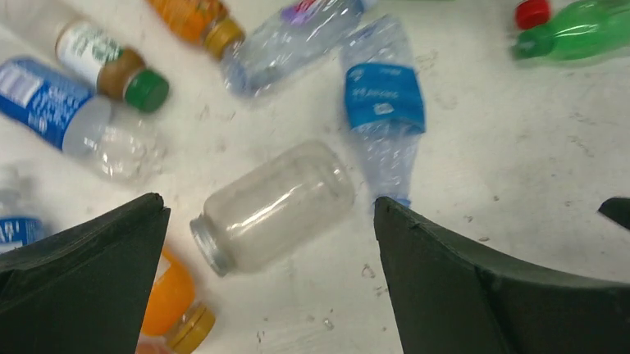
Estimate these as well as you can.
> Between the red cap @ (531, 14) and the blue label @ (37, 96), which sits closer to the robot's fingertips? Answer in JSON.
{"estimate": "blue label"}
> Is the gripper to the right of the green bottle? Answer in JSON.
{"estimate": false}
> For the green bottle to reach the blue label, which vertical direction in the image does it need to move? Answer in JSON.
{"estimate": "down"}
> Is advancing the gripper 50 centimetres enough to take its fingertips past the green bottle? Answer in JSON.
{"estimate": true}
